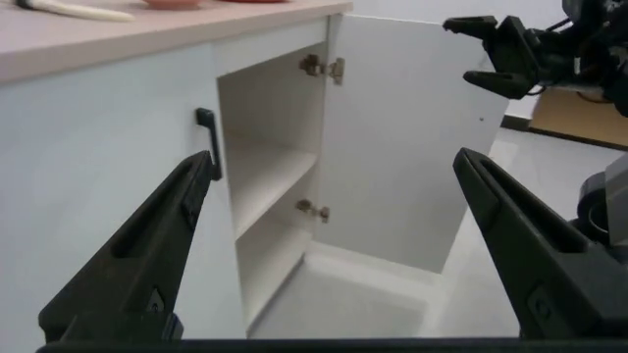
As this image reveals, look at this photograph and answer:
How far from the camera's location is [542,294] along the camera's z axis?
0.081m

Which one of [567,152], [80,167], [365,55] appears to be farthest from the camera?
[567,152]

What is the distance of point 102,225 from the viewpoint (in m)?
0.324

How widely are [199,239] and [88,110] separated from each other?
0.241 m

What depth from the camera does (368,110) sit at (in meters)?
0.761

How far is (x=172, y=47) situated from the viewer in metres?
0.325

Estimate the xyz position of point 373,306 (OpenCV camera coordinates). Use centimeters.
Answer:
(17.9, 36.3, 94.0)

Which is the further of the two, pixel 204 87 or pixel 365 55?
pixel 365 55

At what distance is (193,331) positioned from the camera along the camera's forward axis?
517 millimetres

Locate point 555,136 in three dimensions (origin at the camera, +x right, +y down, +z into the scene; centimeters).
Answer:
(155.4, -29.2, 203.4)

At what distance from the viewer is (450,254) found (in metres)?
1.149

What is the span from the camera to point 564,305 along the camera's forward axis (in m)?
0.074

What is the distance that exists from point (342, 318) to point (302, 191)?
1.223 feet

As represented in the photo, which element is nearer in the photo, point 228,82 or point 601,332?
point 601,332

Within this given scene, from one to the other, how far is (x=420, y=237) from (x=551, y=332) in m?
0.862

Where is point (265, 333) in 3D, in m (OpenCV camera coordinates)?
(-0.122, 0.394, 0.835)

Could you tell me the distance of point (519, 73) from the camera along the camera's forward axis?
41.8cm

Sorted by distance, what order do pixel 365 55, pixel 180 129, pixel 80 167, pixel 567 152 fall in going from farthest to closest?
pixel 567 152, pixel 365 55, pixel 180 129, pixel 80 167

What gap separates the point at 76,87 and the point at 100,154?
0.064m

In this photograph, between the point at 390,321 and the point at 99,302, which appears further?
the point at 390,321

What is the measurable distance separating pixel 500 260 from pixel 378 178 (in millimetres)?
754

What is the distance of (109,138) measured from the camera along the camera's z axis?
12.02 inches
